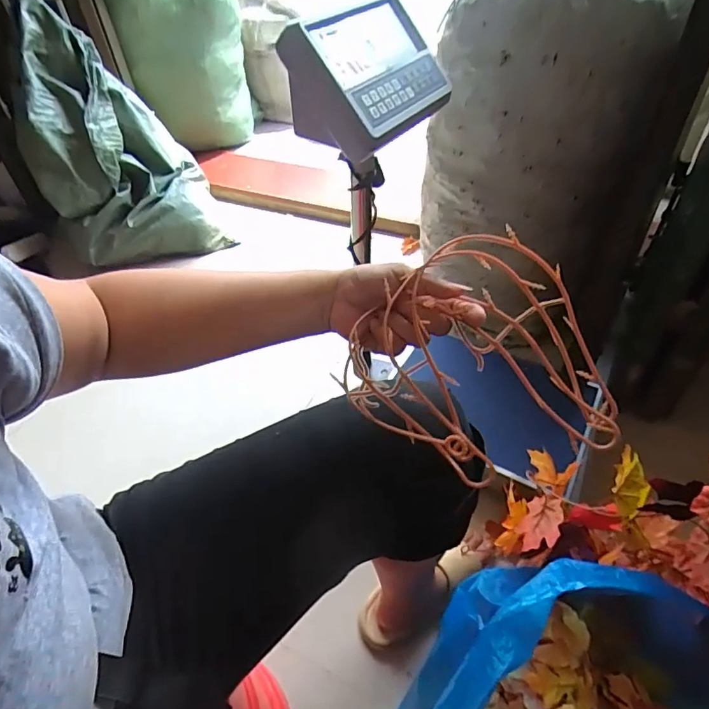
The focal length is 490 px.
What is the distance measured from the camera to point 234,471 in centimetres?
49.9

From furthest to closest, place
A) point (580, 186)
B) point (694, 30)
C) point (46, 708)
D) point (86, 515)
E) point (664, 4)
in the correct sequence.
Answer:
point (580, 186) > point (664, 4) > point (694, 30) > point (86, 515) > point (46, 708)

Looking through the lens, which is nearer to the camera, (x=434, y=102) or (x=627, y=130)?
(x=434, y=102)

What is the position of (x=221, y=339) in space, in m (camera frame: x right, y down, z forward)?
(-0.122, -0.014, 0.443)

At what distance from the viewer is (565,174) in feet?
3.082

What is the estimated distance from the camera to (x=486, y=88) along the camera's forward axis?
2.887 ft

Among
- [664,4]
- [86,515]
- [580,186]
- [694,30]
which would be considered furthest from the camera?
[580,186]

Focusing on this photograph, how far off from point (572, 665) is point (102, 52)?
2.153 metres

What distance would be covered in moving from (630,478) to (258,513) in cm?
44.5

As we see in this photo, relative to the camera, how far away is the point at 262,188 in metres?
2.158

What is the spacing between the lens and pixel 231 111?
2216 mm

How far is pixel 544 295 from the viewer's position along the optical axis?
1.373ft

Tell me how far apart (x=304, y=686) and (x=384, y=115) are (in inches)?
34.20

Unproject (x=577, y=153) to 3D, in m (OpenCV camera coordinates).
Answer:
(0.408, -0.367, 0.898)

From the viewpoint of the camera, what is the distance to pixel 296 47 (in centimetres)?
65.9

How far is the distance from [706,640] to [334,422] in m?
0.627

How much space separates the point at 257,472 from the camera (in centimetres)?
49.8

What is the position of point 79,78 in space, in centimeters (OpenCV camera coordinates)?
(-85.4, -85.4, 149.0)

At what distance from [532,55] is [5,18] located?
1.629 meters

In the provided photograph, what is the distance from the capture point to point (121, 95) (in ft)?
5.390

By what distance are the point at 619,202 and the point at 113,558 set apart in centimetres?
99.0

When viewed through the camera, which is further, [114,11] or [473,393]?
[114,11]

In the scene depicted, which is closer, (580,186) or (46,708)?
(46,708)
